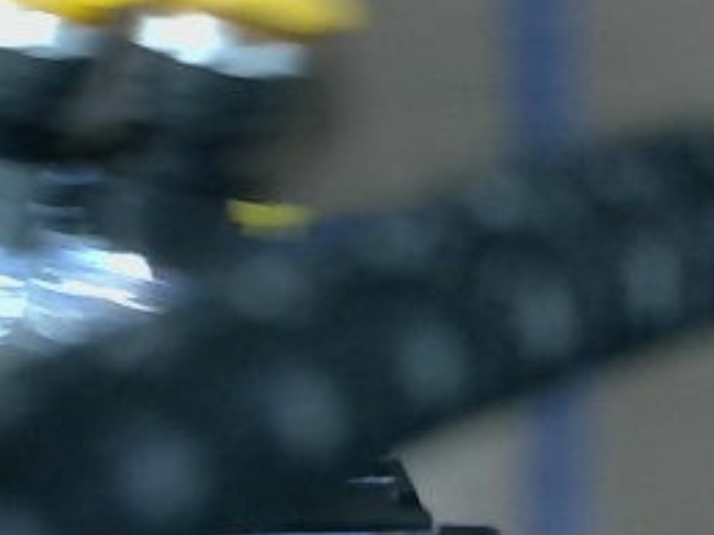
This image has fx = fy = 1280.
Pixel (638, 67) is further than pixel (255, 495) by how much? Use inches. Just the number.
Answer: 4.6
How far away from the viewer does pixel (177, 500) sit? Use inches. Just the number.
Answer: 5.5
depth from camera for pixel (362, 213)
Use inches. Just the number.
Answer: 10.4
what is distance of pixel (398, 406) to the camera
Use inches. Just the number.
Answer: 6.1
For this image, determine the depth of pixel (224, 492). Use inches. Just the number.
Answer: 5.6
How much is the distance from pixel (177, 500) to pixel (255, 495)? Use inches. Just the number.
Answer: 0.4
